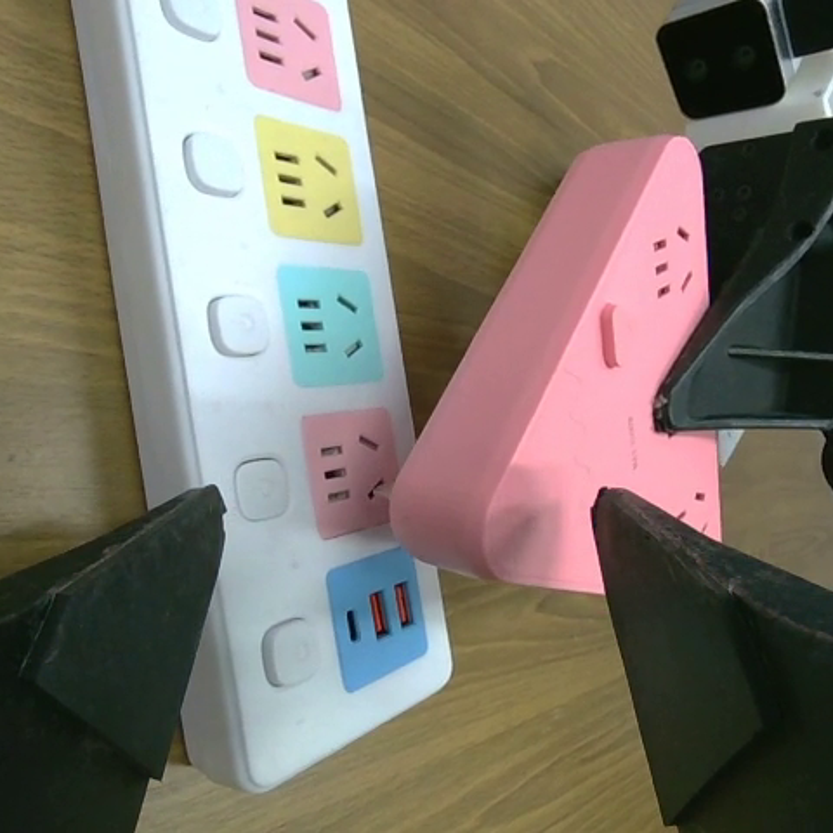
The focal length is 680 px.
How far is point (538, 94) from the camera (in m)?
0.361
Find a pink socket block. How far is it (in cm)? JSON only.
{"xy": [285, 33], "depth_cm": 19.5}
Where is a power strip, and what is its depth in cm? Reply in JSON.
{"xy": [240, 186], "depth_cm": 17.6}
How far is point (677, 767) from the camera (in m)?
0.103
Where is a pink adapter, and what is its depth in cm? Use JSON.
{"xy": [540, 424], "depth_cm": 15.4}
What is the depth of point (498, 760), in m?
0.268
